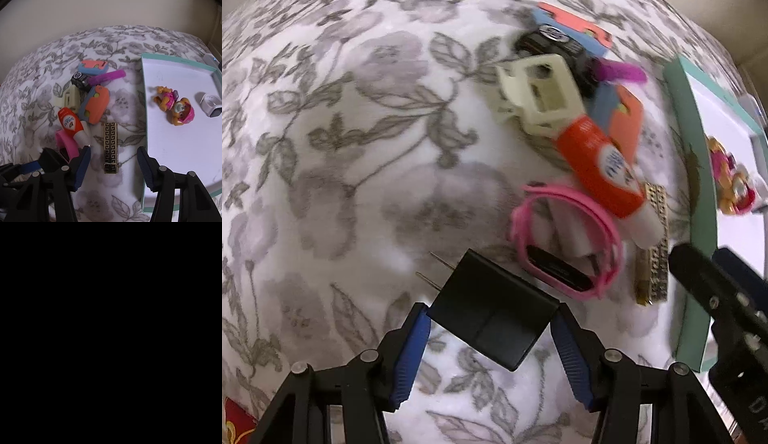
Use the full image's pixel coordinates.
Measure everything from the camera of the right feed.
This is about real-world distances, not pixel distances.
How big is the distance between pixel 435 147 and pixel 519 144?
0.168 ft

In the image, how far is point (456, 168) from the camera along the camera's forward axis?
142mm

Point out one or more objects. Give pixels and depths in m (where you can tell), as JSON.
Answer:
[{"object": "black plug adapter", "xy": [493, 314], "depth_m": 0.106}, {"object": "gold-patterned bar", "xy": [653, 250]}, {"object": "orange-and-white glue tube", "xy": [603, 168], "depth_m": 0.104}, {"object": "cream clip", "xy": [542, 88], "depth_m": 0.134}, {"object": "pink watch band", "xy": [564, 245]}]

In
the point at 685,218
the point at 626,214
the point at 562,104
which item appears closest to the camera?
the point at 626,214

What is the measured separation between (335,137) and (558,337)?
0.176 metres

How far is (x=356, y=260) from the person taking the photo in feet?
0.415

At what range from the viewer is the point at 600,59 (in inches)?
5.43

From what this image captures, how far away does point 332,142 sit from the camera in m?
0.133

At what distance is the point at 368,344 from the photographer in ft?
0.395

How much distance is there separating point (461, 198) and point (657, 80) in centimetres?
23.3

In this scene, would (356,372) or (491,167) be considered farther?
(491,167)

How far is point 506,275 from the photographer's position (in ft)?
0.362

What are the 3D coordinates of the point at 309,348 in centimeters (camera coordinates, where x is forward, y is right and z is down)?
(11.2, -12.1, 8.0)

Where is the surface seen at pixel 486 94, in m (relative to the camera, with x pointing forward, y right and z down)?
(0.151, -0.005, -0.086)

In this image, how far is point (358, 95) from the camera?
0.458 feet

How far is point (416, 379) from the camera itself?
0.396 feet

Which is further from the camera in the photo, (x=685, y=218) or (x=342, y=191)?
(x=685, y=218)

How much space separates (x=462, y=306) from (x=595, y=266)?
87 millimetres
